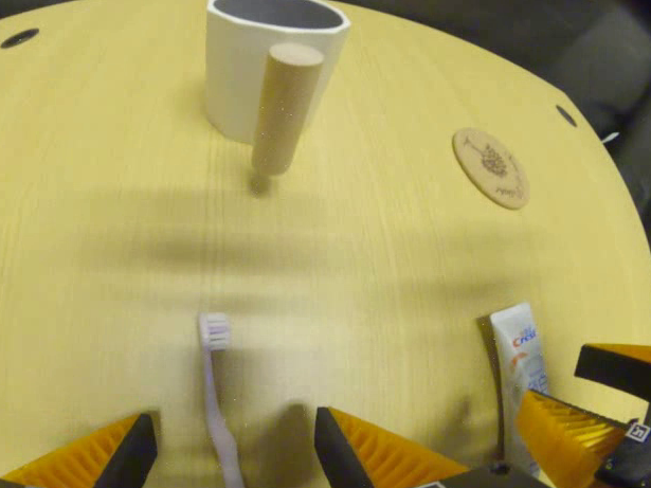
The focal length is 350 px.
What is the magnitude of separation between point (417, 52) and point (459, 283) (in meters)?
0.352

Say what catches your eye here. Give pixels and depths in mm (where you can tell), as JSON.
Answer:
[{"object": "toothbrush", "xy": [222, 449], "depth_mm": 126}, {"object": "cup", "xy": [258, 57]}]

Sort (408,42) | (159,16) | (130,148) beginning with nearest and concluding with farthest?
(130,148), (159,16), (408,42)

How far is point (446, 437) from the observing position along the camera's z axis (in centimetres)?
17.1

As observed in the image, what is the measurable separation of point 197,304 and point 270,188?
0.091m

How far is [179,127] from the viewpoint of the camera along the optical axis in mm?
208

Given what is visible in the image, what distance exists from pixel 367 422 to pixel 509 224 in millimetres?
228

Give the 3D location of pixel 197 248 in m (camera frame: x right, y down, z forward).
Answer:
(-0.068, 0.002, 0.173)

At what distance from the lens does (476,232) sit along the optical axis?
0.809ft

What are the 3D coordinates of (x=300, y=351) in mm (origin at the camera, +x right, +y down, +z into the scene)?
(-11, 62, 166)

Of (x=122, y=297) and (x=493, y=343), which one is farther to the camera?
(x=493, y=343)

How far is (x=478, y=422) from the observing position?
0.597 feet

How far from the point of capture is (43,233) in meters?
0.146

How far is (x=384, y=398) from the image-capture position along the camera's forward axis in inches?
6.67

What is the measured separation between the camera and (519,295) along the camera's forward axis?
23.5 centimetres

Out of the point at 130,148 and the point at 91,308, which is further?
the point at 130,148

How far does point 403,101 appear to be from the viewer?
298mm

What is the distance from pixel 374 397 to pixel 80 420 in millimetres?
155
